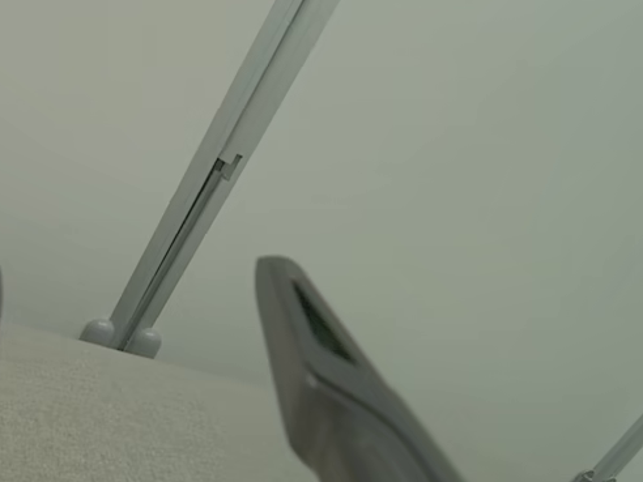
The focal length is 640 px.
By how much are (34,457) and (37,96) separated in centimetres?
42.7

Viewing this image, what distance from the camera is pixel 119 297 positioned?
78.1 cm

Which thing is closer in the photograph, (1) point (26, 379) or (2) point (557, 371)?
(1) point (26, 379)

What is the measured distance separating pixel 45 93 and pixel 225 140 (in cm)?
22.0

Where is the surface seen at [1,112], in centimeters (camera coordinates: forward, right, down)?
(61.1, -32.7, -13.5)

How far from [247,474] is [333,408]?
382 millimetres

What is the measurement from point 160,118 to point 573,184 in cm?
62.6

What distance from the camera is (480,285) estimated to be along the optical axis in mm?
1053

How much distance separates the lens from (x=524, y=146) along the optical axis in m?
0.964

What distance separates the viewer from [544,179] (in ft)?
3.306

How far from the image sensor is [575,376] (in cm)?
125.9

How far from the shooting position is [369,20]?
30.36 inches

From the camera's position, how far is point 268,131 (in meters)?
0.780

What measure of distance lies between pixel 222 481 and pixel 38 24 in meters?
0.469

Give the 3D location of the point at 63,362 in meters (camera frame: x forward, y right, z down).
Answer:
(0.433, -0.182, 0.089)

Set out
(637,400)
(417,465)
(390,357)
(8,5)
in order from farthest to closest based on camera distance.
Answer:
1. (637,400)
2. (390,357)
3. (8,5)
4. (417,465)

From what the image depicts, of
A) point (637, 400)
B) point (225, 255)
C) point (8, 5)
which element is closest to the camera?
point (8, 5)

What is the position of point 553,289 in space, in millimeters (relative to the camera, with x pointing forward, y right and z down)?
(1127, 350, 75)

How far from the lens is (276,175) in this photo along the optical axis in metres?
0.814

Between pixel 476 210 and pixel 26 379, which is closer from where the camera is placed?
pixel 26 379

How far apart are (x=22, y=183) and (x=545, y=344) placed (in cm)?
89.2

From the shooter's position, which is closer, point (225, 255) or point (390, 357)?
point (225, 255)

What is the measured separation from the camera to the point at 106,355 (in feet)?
1.579
